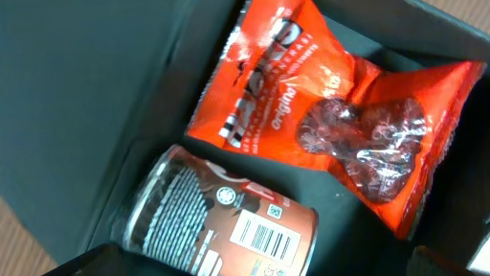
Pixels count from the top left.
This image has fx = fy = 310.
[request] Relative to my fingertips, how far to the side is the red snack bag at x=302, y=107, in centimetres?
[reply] 2.6 centimeters to the right
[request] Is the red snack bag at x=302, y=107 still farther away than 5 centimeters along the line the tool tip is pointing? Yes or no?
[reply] yes
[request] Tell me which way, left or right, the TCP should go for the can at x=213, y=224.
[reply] left
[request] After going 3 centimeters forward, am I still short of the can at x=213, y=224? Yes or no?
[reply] yes
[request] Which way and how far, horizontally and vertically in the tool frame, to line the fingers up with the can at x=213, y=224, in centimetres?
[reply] 2.5 centimeters to the left and 4.0 centimeters down
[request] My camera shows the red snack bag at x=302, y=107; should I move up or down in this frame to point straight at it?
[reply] up
